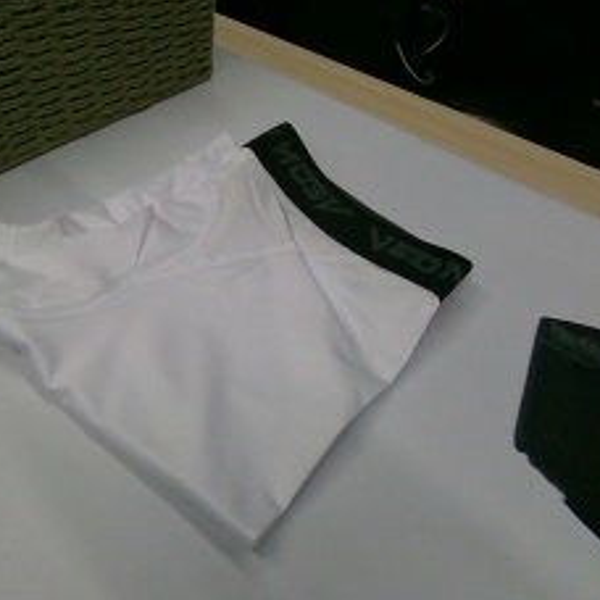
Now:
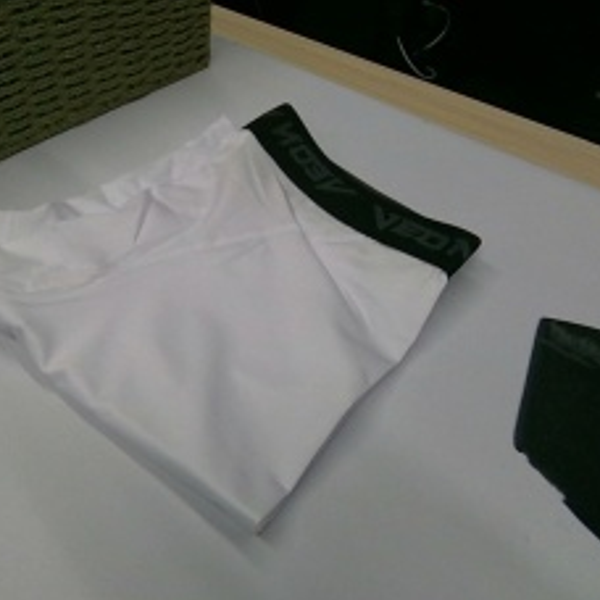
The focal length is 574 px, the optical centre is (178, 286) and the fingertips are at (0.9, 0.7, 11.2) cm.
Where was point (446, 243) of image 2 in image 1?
[438, 266]
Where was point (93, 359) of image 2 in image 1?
[96, 376]
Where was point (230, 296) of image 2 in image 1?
[229, 314]
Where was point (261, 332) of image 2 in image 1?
[259, 352]
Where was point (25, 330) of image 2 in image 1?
[30, 346]
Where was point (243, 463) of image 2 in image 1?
[240, 481]
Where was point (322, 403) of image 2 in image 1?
[317, 423]
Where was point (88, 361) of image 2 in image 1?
[91, 378]
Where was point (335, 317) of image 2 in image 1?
[330, 338]
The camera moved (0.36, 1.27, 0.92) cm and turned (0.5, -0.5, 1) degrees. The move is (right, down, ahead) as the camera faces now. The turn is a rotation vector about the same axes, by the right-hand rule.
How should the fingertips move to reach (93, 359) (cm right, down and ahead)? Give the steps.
In image 1: (96, 376)
Lens distortion: small
Corrected for the turn = (96, 376) rotated by (-0.5, 0.5, -1) degrees = (103, 382)
Shift in y = 382 - 359 = 23 px
Pixels from centre = 382 - 286 = 96 px
Depth = (focal length * move down - pixels from centre * move ahead) / shift = (574 * 1.27 - 96 * 0.92) / 23 = (728.98 - 88.32) / 23 = 640.66 / 23 = 27.9 cm
Right of the camera = (x - centre x) * depth / focal length = (93 - 178) * 27.9 / 574 = -4.1 cm
Down from the camera = (y - centre y) * depth / focal length = (359 - 286) * 27.9 / 574 = 3.5 cm
From the fingertips = (right, down, depth) - fingertips = (-4.1, 3.5, 27.9) - (0.9, 0.7, 11.2) = (-5.0, 2.8, 16.7) cm
Between the fingers? no
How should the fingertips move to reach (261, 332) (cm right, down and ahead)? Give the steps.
In image 1: (259, 352)
Lens distortion: small
Corrected for the turn = (259, 352) rotated by (-0.5, 0.5, -1) degrees = (265, 356)
Shift in y = 356 - 332 = 24 px
Pixels from centre = 356 - 286 = 70 px
Depth = (focal length * move down - pixels from centre * move ahead) / shift = (574 * 1.27 - 70 * 0.92) / 24 = (728.98 - 64.4) / 24 = 664.58 / 24 = 27.7 cm
Right of the camera = (x - centre x) * depth / focal length = (261 - 178) * 27.7 / 574 = 4.0 cm
Down from the camera = (y - centre y) * depth / focal length = (332 - 286) * 27.7 / 574 = 2.2 cm
From the fingertips = (right, down, depth) - fingertips = (4.0, 2.2, 27.7) - (0.9, 0.7, 11.2) = (3.1, 1.5, 16.5) cm
Between the fingers? no
